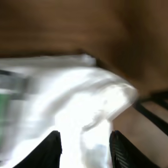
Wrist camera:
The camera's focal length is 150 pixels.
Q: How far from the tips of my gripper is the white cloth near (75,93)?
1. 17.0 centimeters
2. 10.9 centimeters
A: 1
